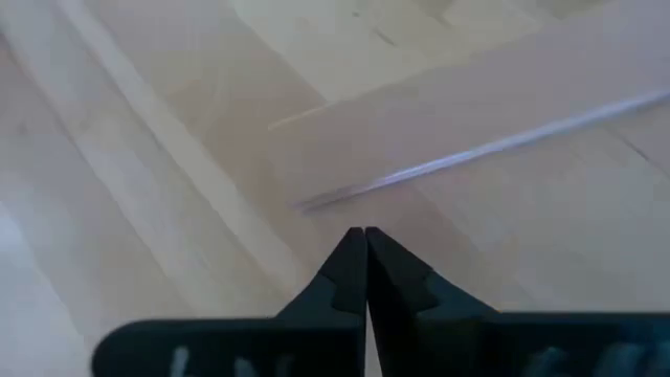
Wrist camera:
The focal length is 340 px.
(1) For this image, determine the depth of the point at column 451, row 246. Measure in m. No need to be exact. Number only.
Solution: 0.11
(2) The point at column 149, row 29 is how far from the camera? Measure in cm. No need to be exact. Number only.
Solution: 16
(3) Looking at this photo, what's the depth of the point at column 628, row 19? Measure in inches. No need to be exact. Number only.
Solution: 4
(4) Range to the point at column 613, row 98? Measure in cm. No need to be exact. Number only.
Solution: 10
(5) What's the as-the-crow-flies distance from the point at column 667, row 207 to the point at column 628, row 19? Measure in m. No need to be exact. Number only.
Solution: 0.06
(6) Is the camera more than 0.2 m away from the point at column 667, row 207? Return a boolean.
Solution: false
